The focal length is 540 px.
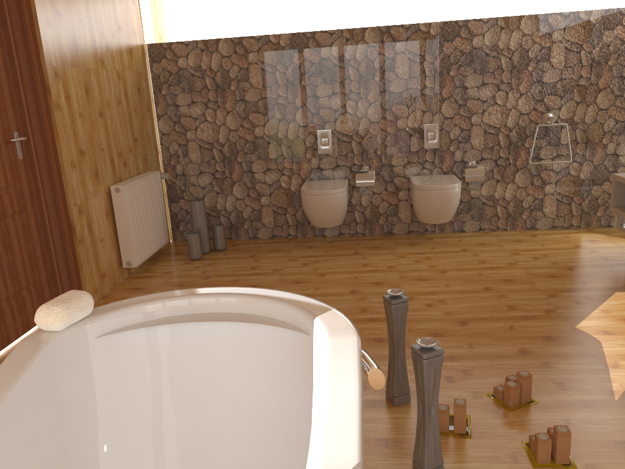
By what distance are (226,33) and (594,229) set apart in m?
3.43

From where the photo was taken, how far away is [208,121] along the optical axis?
460 centimetres

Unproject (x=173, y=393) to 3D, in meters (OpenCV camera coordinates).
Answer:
(-0.42, 0.48, 1.62)

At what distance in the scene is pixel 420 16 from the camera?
166 inches

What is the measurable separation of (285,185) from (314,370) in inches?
132

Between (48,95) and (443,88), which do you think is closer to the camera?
(48,95)

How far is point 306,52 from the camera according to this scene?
4.37 m

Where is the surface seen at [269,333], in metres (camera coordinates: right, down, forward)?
(-0.12, 0.29, 1.56)

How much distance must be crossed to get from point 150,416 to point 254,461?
33cm

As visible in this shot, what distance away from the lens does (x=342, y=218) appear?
4.40 meters

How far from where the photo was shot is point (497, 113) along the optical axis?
4.35 meters

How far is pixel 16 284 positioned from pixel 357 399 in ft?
8.54

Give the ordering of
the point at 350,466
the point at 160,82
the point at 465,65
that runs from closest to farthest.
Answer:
1. the point at 350,466
2. the point at 465,65
3. the point at 160,82

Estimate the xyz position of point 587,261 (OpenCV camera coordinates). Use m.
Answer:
(1.90, 0.19, 3.74)

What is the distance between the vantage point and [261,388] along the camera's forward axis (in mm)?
1593

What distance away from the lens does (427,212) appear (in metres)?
4.20

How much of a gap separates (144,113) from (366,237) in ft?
6.98

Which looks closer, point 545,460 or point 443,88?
point 545,460

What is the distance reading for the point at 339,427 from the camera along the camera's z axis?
41.6 inches

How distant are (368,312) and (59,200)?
1.96 metres

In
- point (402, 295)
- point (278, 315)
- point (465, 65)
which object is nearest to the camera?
point (278, 315)

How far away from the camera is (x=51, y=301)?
1424 millimetres

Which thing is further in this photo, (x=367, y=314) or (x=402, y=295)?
(x=367, y=314)
